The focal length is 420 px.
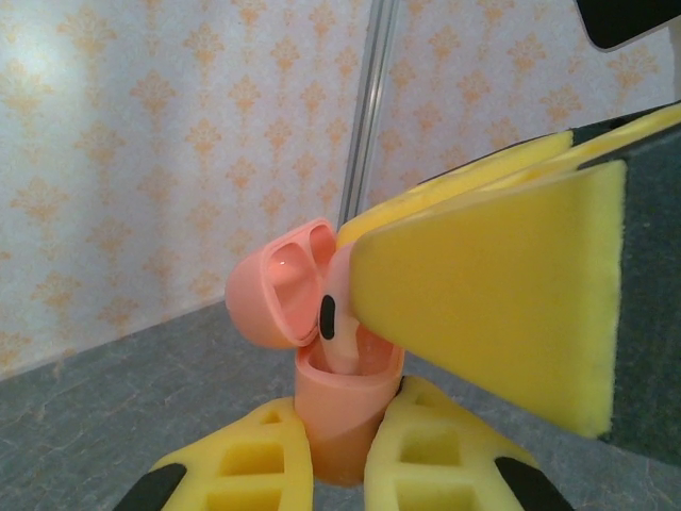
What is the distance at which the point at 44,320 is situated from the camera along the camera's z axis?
54.6 centimetres

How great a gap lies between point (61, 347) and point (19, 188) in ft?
0.754

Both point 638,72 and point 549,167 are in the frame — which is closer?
point 549,167

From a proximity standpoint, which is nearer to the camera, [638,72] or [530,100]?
[638,72]

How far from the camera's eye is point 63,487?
41.8cm

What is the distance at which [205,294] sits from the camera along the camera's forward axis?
0.731 m

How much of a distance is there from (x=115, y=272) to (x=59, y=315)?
0.089 m

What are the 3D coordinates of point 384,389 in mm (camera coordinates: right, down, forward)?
(9, 24, 76)

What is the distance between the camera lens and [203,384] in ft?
1.848

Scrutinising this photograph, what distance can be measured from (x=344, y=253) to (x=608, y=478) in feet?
2.060

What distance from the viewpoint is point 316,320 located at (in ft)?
0.295

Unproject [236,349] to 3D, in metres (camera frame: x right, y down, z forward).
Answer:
(-0.150, 0.142, 0.636)

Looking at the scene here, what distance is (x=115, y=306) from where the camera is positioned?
0.614 meters

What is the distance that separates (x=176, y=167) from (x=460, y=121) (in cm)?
47.0

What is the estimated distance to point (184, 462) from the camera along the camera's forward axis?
0.064 m

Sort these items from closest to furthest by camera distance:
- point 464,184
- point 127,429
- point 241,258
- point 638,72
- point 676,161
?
point 676,161
point 464,184
point 127,429
point 638,72
point 241,258

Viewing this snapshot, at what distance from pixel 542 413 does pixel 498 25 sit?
0.730 meters

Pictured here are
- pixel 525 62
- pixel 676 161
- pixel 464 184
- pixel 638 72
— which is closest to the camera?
pixel 676 161

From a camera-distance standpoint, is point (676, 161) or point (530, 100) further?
point (530, 100)

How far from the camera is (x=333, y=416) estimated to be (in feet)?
0.247

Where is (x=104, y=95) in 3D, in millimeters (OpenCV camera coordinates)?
(-276, -193, 496)

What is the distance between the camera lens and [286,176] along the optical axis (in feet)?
2.501

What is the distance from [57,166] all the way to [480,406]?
637 mm
